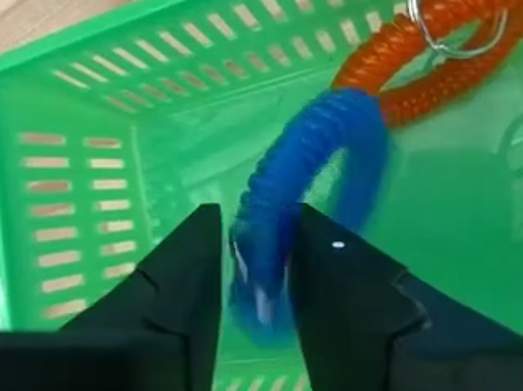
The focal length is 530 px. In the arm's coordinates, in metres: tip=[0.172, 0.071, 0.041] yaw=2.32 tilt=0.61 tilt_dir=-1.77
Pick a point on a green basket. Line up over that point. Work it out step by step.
Green basket: at (70, 132)
Going straight down, the gripper lands at: (251, 228)
Offset right in the image ≈ -0.067 m
Offset up in the image ≈ 0.028 m
Image right, in the arm's axes = (cos(yaw), sin(yaw)) = (cos(2.32), sin(2.32)) = (-0.681, 0.732)
Image up, in the arm's axes = (-sin(yaw), cos(yaw)) = (-0.732, -0.681)
Move = offset right × image right + offset up × image up = -0.067 × (-0.681, 0.732) + 0.028 × (-0.732, -0.681) = (0.025, -0.068) m
Target = tip + move = (0.172, 0.071) + (0.025, -0.068) = (0.197, 0.003) m
Distance to move = √(0.025² + (-0.068)²) = 0.072 m
Lined up to begin with (within 0.02 m)? 0.072 ≥ 0.02, so no
